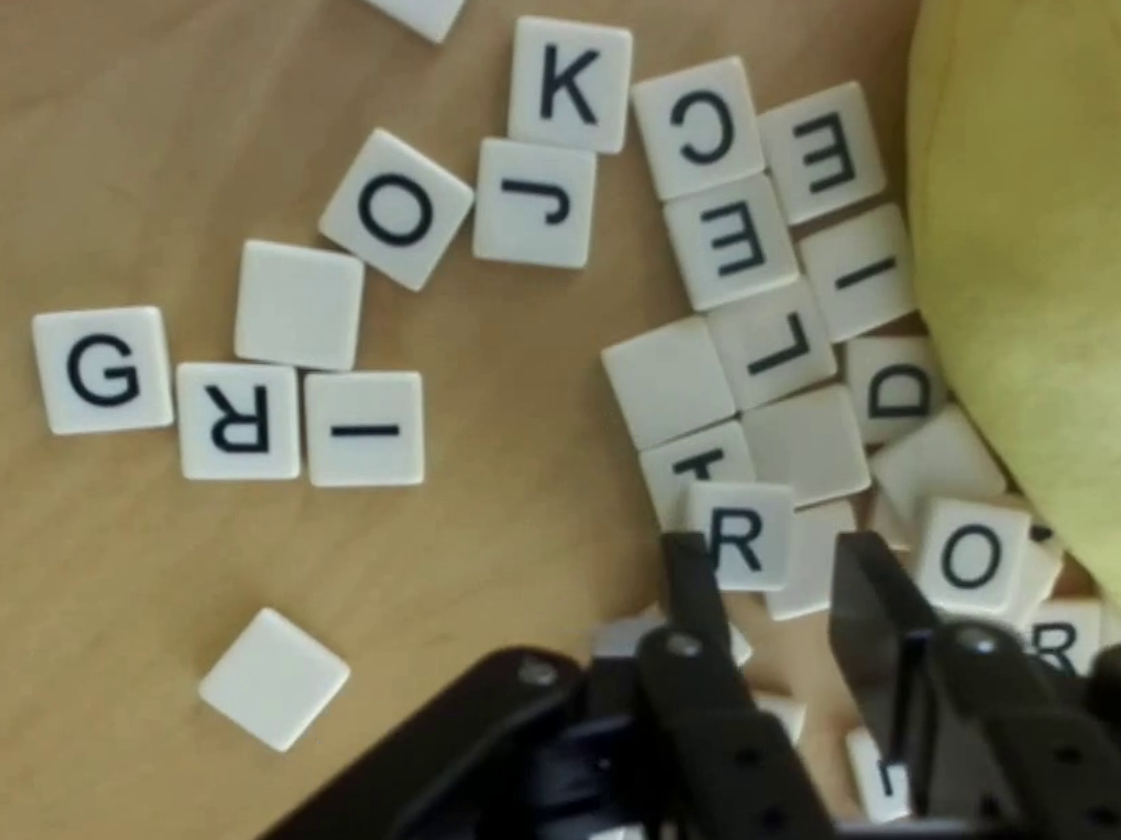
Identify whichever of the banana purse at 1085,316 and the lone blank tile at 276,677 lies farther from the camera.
When the banana purse at 1085,316 and the lone blank tile at 276,677 are compared by camera distance, the farther is the lone blank tile.
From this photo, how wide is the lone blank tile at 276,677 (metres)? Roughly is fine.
The lone blank tile at 276,677 measures 0.02m across.
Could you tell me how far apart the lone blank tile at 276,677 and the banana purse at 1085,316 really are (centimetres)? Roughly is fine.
The Euclidean distance from the lone blank tile at 276,677 to the banana purse at 1085,316 measures 14cm.
